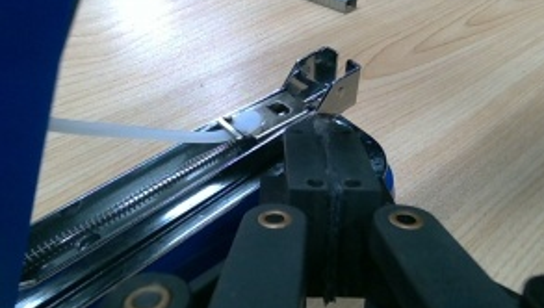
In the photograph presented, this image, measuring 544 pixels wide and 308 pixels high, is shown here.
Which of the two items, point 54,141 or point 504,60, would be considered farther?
point 504,60

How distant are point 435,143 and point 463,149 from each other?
0.010m

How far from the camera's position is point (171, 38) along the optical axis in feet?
0.693

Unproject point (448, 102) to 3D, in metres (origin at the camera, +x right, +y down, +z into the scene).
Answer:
(0.075, -0.022, 0.169)

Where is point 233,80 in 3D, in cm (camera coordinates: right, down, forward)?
(-1.8, -3.3, 18.2)

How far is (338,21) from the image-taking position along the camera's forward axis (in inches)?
8.86

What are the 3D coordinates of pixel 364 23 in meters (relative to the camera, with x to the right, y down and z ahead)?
(0.053, -0.074, 0.224)

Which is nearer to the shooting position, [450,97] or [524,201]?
[524,201]

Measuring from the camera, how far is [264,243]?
6.3 centimetres

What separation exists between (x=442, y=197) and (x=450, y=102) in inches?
2.18

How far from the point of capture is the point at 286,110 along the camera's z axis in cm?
11.2

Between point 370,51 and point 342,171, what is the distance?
5.30 inches

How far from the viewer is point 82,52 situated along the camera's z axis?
0.653 ft

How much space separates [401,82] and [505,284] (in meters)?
0.102

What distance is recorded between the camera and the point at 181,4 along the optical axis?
0.791ft

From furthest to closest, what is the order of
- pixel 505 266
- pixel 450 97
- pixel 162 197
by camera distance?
1. pixel 450 97
2. pixel 505 266
3. pixel 162 197

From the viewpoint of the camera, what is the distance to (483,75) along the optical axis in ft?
0.607

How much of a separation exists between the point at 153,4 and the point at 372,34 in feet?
0.432

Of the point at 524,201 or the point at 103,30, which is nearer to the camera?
the point at 524,201

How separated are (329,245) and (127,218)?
4.0 cm

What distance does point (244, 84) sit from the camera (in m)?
0.179

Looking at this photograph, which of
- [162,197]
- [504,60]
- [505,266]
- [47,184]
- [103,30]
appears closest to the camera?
[162,197]

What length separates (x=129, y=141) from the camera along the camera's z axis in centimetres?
15.2
